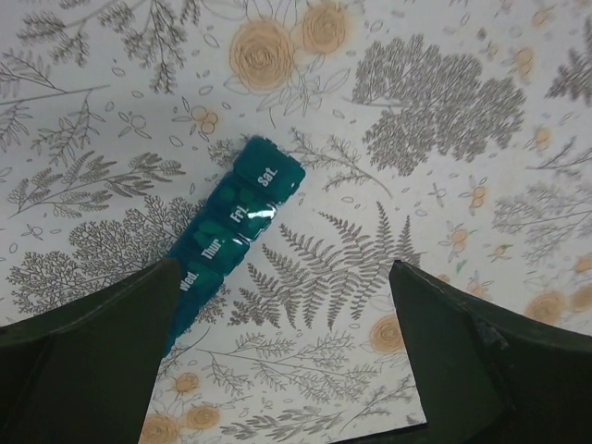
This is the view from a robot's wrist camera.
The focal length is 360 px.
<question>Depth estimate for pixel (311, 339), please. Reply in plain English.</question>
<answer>That's 29.4 centimetres.</answer>
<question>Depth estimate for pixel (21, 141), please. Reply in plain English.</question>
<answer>That's 21.2 centimetres.</answer>
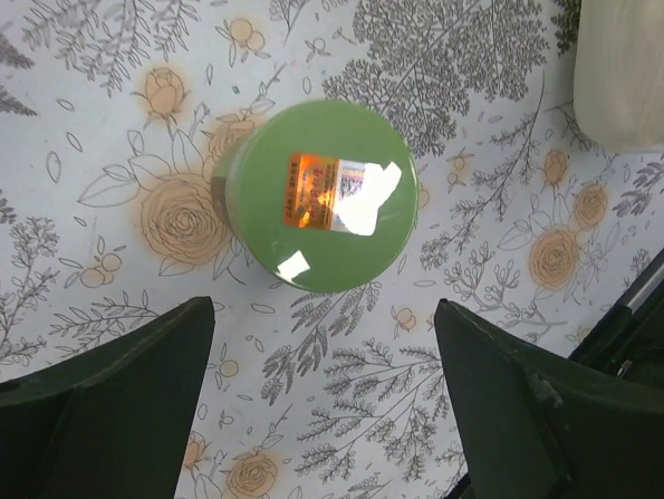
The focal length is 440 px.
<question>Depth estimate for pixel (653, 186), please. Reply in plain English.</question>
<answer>That's 29.1 centimetres.</answer>
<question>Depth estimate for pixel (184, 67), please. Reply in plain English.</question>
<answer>That's 19.1 centimetres.</answer>
